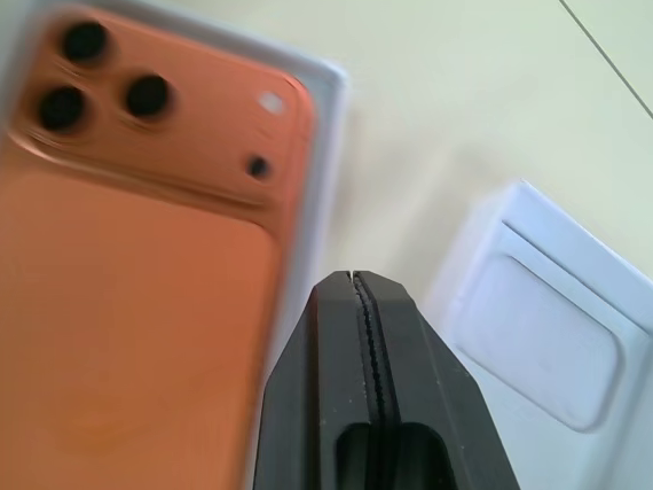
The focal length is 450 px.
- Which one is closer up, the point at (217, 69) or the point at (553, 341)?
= point at (217, 69)
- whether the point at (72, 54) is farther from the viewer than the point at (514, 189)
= no
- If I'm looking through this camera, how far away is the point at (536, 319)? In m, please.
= 0.176
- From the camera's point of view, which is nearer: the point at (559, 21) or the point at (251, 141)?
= point at (251, 141)
